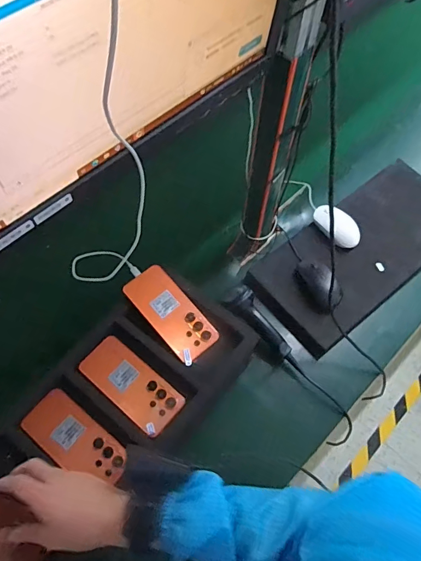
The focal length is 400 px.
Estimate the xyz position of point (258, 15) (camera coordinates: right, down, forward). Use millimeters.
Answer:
(45, -250, 394)

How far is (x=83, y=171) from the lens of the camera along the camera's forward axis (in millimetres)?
364

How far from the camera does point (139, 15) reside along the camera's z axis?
0.292 m

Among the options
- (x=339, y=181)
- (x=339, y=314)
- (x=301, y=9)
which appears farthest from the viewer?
(x=339, y=181)

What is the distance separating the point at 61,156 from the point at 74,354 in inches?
14.86

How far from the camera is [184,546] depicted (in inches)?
14.11

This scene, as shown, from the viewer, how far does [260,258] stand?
0.824 metres

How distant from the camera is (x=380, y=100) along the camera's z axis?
1.057 metres

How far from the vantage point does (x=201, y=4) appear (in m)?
0.332

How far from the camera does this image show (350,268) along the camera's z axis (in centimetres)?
82.4

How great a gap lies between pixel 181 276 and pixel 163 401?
0.249 metres

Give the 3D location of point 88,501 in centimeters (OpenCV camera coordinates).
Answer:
(-12.8, 23.3, 40.1)

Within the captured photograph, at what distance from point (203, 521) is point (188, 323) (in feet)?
1.091

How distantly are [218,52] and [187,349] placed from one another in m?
0.414

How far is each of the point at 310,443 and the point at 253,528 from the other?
1.207 ft

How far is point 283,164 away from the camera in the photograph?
2.181 feet

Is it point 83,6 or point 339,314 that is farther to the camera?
point 339,314

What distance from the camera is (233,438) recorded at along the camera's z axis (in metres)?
0.689

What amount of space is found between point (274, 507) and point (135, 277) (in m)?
0.417

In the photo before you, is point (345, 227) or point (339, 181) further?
point (339, 181)

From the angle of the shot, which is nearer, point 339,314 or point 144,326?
point 144,326

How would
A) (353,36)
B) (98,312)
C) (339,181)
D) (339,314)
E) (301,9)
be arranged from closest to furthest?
(301,9) < (98,312) < (339,314) < (339,181) < (353,36)

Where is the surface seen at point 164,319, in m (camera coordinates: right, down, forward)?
(-0.077, 0.067, 0.654)
